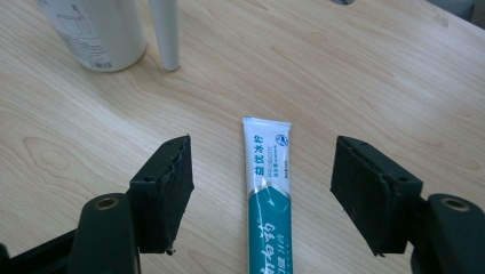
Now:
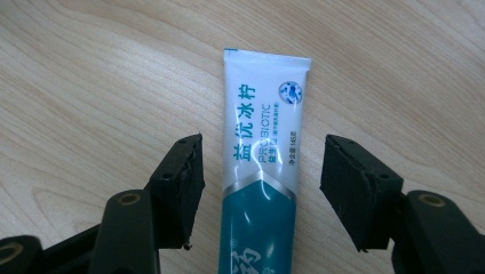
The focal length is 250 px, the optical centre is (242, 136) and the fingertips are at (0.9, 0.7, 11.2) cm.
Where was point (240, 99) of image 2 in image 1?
[255, 143]
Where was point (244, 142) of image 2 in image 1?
[259, 165]
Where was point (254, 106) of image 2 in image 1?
[263, 146]
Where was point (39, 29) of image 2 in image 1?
[128, 102]
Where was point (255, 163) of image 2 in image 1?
[266, 177]
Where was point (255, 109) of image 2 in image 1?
[264, 148]
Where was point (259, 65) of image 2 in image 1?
[263, 126]
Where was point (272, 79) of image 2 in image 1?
[271, 133]
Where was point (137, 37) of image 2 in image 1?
[188, 108]
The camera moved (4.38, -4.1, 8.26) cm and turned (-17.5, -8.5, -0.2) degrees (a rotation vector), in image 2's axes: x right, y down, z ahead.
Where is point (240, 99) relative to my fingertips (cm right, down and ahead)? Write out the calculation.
Match in image 1: (255, 143)
Lens distortion: small
Corrected for the turn = (255, 143) rotated by (17.5, 8.5, 0.2) degrees = (294, 64)
Disparity in x = 294 - 240 = 54 px
Pixels from centre = 294 - 242 = 52 px
Depth = (focal length * move right - pixels from centre * move ahead) / disparity = (250 * 4.38 - 52 * 8.26) / 54 = (1095 - 429.52) / 54 = 665.48 / 54 = 12.3 cm
Right of the camera = (x - centre x) * depth / focal length = (240 - 242) * 12.3 / 250 = -0.1 cm
Down from the camera = (y - centre y) * depth / focal length = (99 - 136) * 12.3 / 250 = -1.8 cm
From the fingertips = (right, down, depth) - fingertips = (-0.1, -1.8, 12.3) - (0.9, 0.7, 11.2) = (-1.0, -2.5, 1.1) cm
Between the fingers? no
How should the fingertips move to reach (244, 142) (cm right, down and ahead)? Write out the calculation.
Match in image 1: (259, 165)
Lens distortion: small
Corrected for the turn = (259, 165) rotated by (17.5, 8.5, 0.2) degrees = (298, 88)
Disparity in x = 298 - 244 = 54 px
Pixels from centre = 298 - 242 = 56 px
Depth = (focal length * move right - pixels from centre * move ahead) / disparity = (250 * 4.38 - 56 * 8.26) / 54 = (1095 - 462.56) / 54 = 632.44 / 54 = 11.7 cm
Right of the camera = (x - centre x) * depth / focal length = (244 - 242) * 11.7 / 250 = 0.1 cm
Down from the camera = (y - centre y) * depth / focal length = (142 - 136) * 11.7 / 250 = 0.3 cm
From the fingertips = (right, down, depth) - fingertips = (0.1, 0.3, 11.7) - (0.9, 0.7, 11.2) = (-0.8, -0.4, 0.5) cm
Between the fingers? maybe
